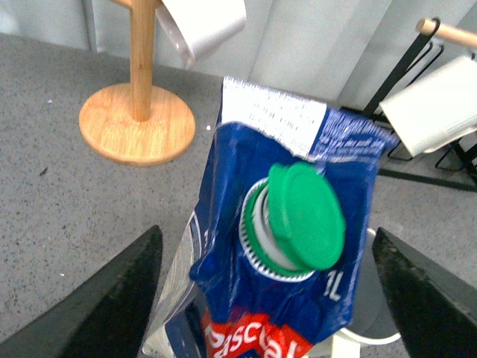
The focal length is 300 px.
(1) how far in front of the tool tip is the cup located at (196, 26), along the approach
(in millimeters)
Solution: 207 mm
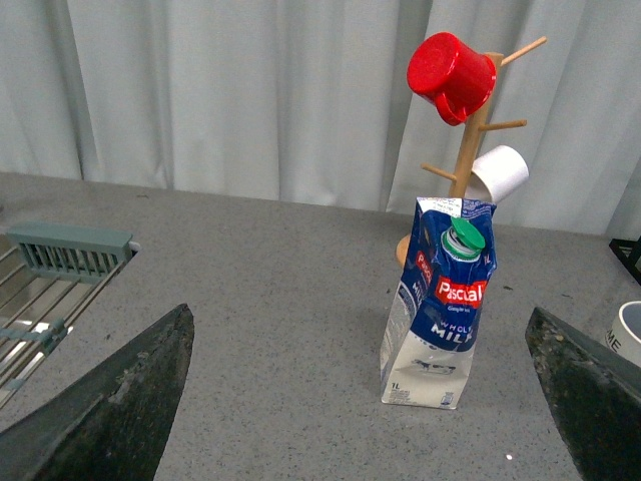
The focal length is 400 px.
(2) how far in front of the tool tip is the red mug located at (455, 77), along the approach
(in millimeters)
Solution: 354 mm
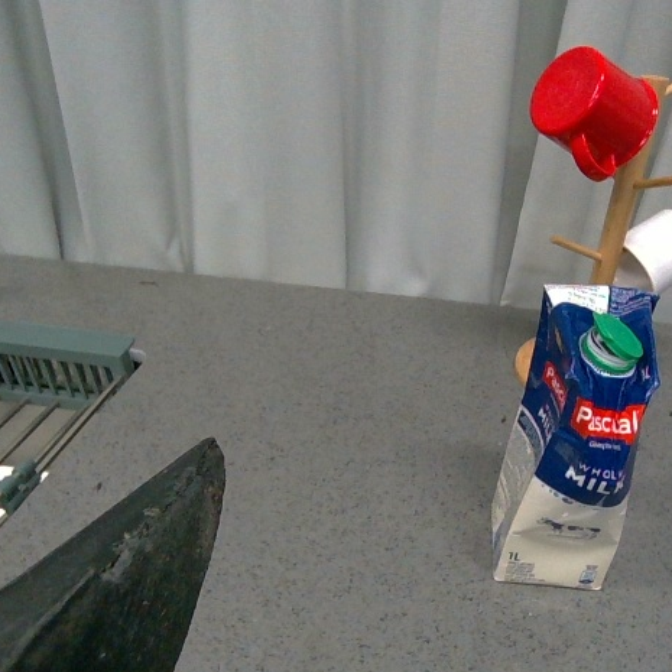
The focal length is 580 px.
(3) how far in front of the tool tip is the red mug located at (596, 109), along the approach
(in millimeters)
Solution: 354 mm
